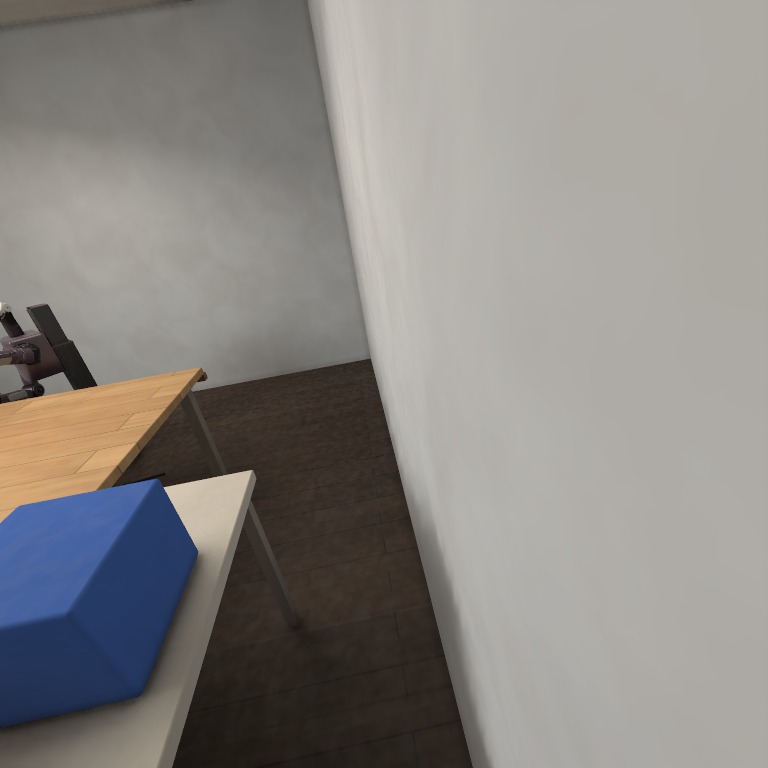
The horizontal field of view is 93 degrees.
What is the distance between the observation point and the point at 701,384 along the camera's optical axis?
100mm

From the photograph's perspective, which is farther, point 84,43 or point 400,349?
point 84,43

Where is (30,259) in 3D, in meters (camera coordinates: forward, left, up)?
(3.038, 2.962, 1.043)

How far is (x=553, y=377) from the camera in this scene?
0.177 metres

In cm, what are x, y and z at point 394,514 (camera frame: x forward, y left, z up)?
(185.2, -5.4, -66.7)

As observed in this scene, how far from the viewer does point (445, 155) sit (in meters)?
0.273

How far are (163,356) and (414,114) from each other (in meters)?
3.850

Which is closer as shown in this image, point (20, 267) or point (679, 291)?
point (679, 291)

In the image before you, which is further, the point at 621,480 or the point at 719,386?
the point at 621,480

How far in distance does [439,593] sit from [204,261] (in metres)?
3.261

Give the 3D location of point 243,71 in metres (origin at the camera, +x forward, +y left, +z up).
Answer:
(2.694, 1.044, 2.321)

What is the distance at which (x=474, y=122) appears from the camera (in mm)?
212

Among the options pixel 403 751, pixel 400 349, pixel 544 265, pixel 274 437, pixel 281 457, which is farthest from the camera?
pixel 274 437

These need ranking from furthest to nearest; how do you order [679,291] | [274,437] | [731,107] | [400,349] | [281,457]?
[274,437] → [281,457] → [400,349] → [679,291] → [731,107]

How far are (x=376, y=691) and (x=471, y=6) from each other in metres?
1.569

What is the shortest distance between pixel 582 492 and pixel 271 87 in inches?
141.21

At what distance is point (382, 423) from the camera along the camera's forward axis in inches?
103.80

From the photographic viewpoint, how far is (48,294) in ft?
10.389

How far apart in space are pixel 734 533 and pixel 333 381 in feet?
11.049

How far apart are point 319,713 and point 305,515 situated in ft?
2.886

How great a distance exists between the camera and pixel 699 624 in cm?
11.6

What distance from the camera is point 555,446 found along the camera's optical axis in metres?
0.188

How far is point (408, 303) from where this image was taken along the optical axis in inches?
23.08
